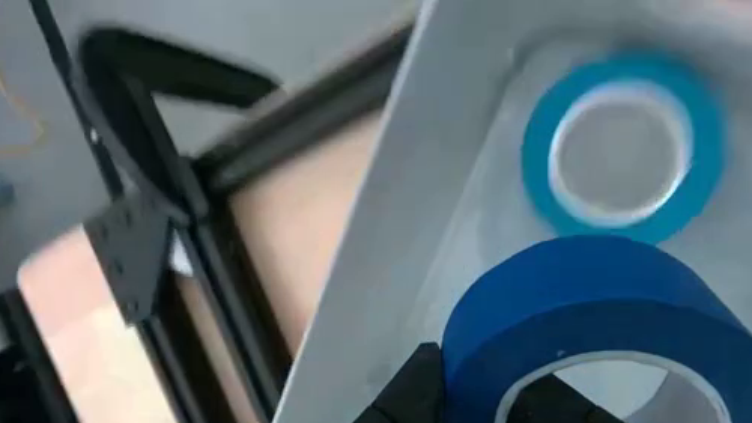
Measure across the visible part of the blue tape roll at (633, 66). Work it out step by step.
Real size ≈ 6.1 cm
Edge pixels: (523, 135), (722, 155)
Size in the image = √((722 - 523)² + (155 - 135)²) = 200 px
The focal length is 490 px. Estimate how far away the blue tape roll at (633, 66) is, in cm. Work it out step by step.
Depth = focal length × real size / size in the image = 490 × 6.1 / 200 = 14.9 cm
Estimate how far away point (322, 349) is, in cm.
15.5
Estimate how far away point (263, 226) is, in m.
0.24
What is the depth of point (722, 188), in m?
0.17
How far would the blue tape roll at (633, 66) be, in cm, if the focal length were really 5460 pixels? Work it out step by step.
Depth = focal length × real size / size in the image = 5460 × 6.1 / 200 = 166.5 cm
